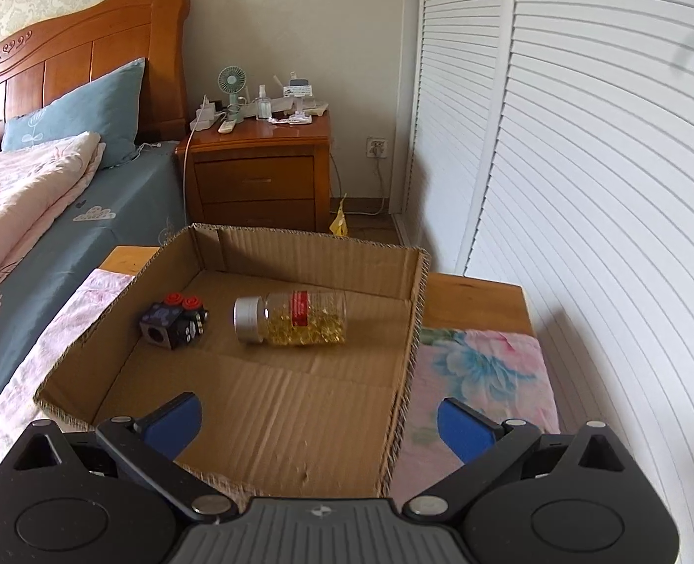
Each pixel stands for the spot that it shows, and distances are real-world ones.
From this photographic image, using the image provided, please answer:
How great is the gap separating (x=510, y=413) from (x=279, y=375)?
0.20m

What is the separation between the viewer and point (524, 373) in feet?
1.03

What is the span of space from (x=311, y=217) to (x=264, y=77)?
598 mm

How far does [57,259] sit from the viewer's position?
599mm

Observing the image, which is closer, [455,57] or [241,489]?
[241,489]

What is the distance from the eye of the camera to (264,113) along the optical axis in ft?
3.81

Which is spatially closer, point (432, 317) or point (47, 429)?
point (47, 429)

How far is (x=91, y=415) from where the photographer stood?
0.24 metres

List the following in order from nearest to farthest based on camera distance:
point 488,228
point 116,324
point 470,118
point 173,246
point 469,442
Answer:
1. point 469,442
2. point 116,324
3. point 173,246
4. point 488,228
5. point 470,118

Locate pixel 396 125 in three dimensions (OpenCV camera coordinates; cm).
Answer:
(20.6, -64.0, 139.6)

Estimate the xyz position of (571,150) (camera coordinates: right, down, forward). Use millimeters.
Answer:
(300, -180, 403)

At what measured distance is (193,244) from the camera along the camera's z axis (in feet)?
1.25

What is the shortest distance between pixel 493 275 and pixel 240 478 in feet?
1.96

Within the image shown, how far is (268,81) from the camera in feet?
4.04

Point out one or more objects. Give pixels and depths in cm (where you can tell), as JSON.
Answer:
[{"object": "cardboard box", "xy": [410, 320]}, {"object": "wooden nightstand", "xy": [260, 172], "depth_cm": 108.3}, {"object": "clear capsule bottle", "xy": [292, 318]}]

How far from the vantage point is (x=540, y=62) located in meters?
0.43

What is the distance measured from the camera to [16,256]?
0.59m

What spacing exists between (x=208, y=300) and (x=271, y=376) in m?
0.12
